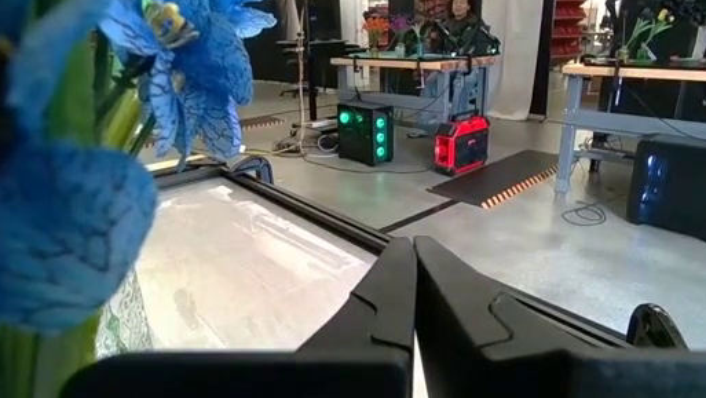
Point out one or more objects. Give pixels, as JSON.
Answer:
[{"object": "blue blooms", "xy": [59, 148]}]

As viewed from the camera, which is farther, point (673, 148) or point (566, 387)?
point (673, 148)

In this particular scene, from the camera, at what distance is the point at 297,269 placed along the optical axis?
472 millimetres

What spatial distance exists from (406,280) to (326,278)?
380 mm

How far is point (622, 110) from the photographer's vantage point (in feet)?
9.17

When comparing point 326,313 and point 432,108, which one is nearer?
point 326,313

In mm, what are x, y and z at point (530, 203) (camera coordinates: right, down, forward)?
(1243, 28, 3087)

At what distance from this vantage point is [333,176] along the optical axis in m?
3.69

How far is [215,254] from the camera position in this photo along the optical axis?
507 millimetres

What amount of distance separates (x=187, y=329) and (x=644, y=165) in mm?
2928

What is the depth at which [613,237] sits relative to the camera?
8.387 feet

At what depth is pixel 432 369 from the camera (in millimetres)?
85

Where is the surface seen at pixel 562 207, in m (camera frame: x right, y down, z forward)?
(1.423, 0.055, 2.993)

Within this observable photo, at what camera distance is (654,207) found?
259.6cm

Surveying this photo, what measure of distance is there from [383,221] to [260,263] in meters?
2.37

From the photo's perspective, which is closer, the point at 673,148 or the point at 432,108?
the point at 673,148

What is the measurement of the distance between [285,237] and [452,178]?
124.79 inches

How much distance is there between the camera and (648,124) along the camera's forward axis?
263.5 cm
